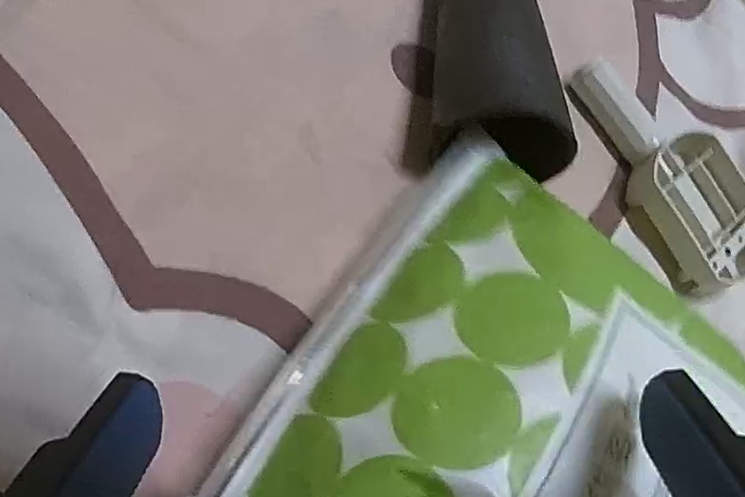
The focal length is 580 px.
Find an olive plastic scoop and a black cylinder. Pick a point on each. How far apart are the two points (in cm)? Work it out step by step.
Olive plastic scoop: pixel (699, 209), depth ≈ 19.8 cm
Black cylinder: pixel (495, 57), depth ≈ 16.9 cm
Gap in the image plane ≈ 9.5 cm
Depth gap = 19.8 - 16.9 = 2.9 cm
Straight-line distance = √(gap in the image plane² + depth gap²) = √(9.5² + 2.9²) = 9.9 cm
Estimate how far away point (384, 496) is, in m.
0.106
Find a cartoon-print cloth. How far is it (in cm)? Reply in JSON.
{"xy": [26, 171], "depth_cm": 13.6}
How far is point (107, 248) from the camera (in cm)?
14.0
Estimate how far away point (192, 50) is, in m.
0.172
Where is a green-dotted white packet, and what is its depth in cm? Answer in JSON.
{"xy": [481, 408], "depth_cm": 11.2}
